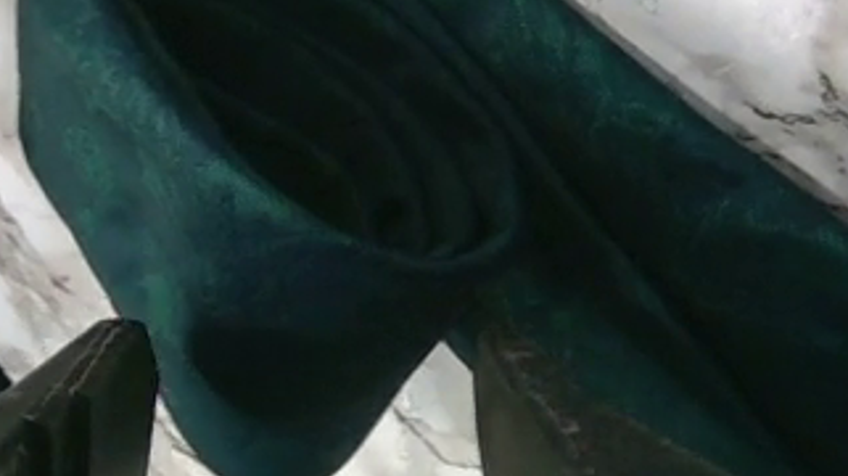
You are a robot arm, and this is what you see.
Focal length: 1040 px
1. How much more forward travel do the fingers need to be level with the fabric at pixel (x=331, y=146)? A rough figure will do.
4 centimetres
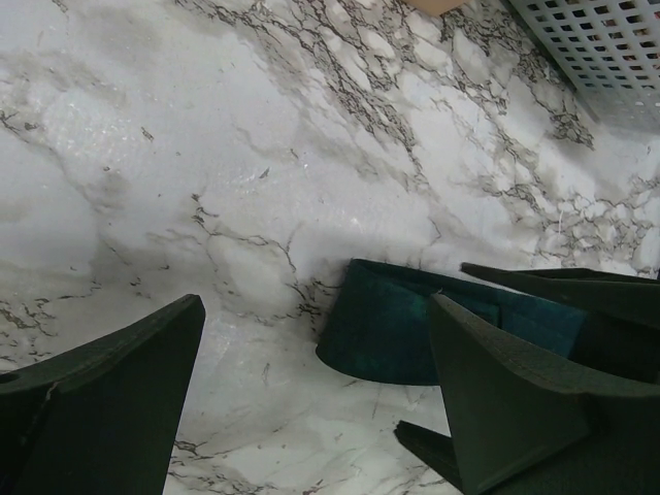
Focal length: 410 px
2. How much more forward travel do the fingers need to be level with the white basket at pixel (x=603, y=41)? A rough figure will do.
17 centimetres
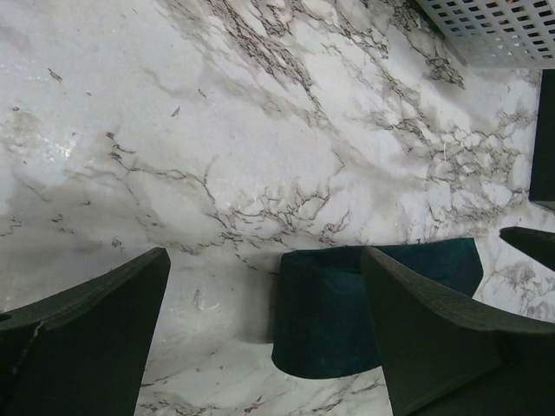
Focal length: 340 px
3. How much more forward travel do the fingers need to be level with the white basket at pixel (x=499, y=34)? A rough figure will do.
21 centimetres
